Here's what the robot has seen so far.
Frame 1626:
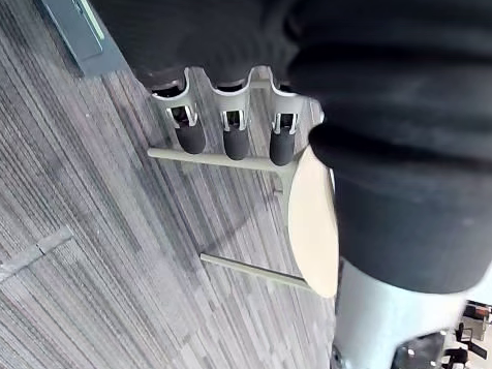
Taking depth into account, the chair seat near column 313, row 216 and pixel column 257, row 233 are 555mm apart.
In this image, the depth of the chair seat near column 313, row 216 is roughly 602mm.
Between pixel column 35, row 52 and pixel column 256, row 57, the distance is 673mm.
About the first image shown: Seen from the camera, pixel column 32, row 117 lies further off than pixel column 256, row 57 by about 520mm.
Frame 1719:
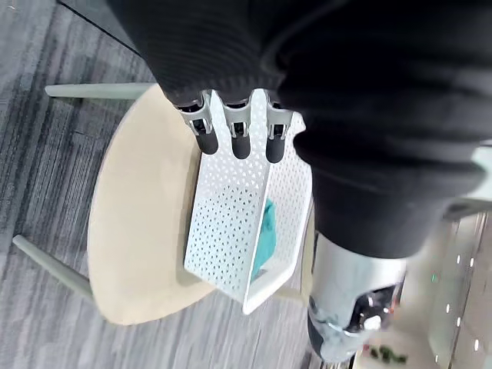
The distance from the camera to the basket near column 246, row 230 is 346mm.
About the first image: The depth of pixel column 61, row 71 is 624mm.
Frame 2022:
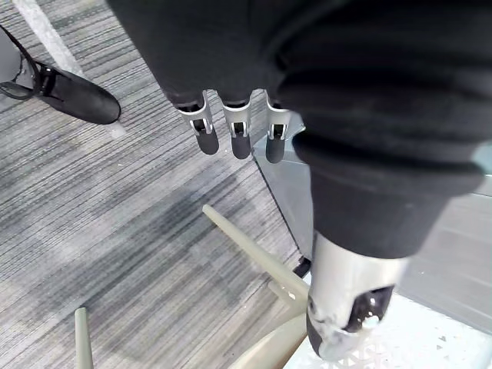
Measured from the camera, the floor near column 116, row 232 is 518mm away.
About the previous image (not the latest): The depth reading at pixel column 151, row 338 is 927mm.
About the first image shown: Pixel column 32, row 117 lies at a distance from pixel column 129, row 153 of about 200mm.
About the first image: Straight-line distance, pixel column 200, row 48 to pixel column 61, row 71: 674mm.
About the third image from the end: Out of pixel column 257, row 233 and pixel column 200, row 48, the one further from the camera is pixel column 257, row 233.
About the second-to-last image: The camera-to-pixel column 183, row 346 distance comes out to 1098mm.
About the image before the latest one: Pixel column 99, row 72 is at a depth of 608mm.
